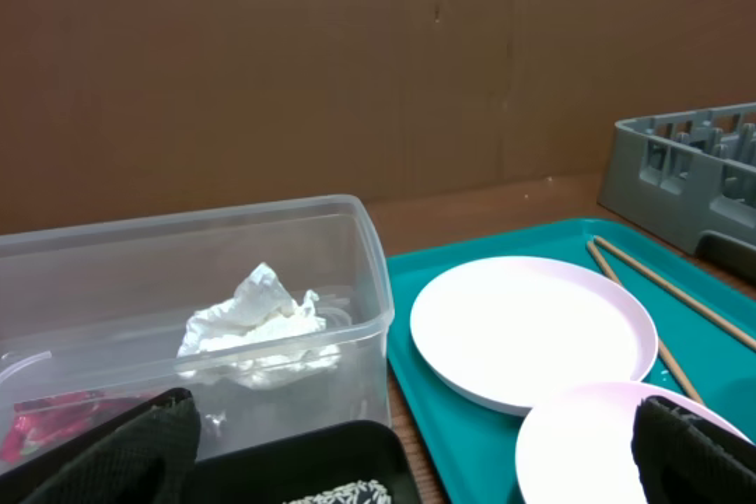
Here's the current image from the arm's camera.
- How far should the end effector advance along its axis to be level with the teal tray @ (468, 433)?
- 14 centimetres.
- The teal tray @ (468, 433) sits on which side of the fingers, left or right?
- Right.
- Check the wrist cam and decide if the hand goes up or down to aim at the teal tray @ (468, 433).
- Down.
